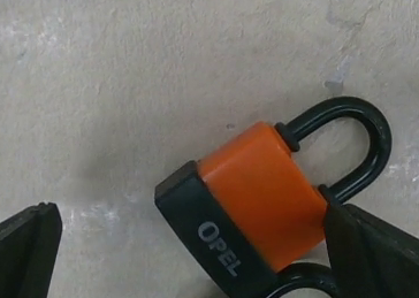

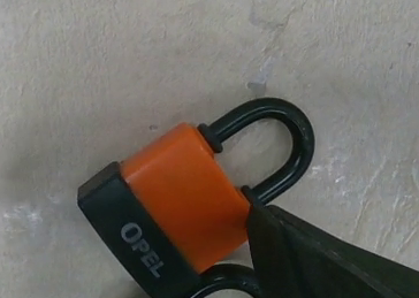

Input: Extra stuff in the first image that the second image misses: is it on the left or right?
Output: left
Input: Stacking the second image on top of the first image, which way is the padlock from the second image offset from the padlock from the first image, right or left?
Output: left
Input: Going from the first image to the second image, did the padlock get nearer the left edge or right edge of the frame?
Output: left edge
